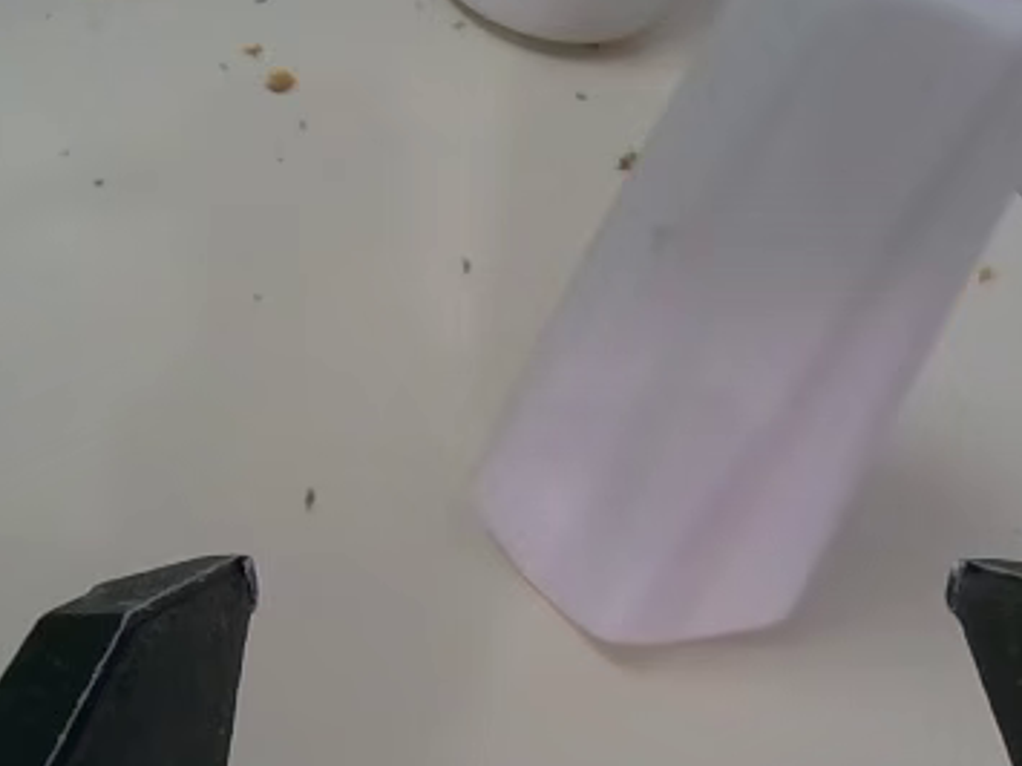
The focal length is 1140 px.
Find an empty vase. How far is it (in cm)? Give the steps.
Location: (790, 280)
Edges: (635, 170), (938, 329)
Size in pixels = √((938 - 635)² + (329 - 170)²) = 342 px
True size ≈ 5.5 cm
Distance from the camera = focal length · true size / size in pixels = 1140 · 5.5 / 342 = 18.3 cm
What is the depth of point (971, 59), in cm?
14.4
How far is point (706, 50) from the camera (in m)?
0.170
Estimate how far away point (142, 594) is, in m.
0.085
